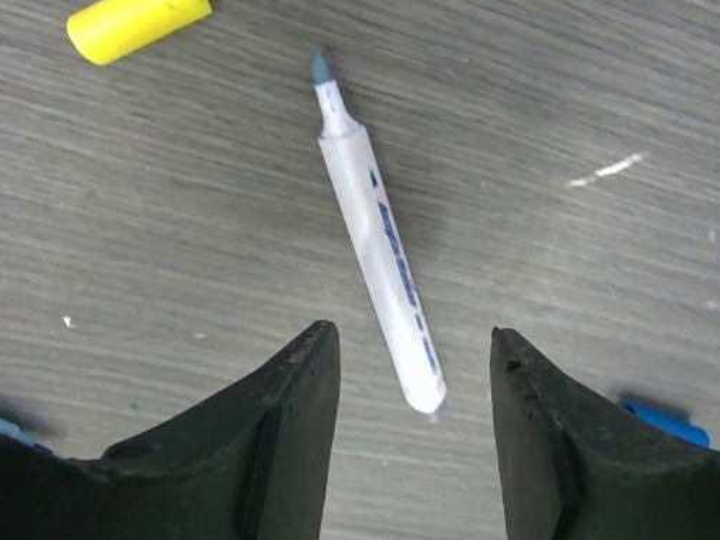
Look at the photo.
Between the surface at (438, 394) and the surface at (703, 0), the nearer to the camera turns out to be the surface at (703, 0).
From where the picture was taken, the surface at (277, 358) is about 12.3 centimeters away.
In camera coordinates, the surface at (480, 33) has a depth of 15.4 centimeters.
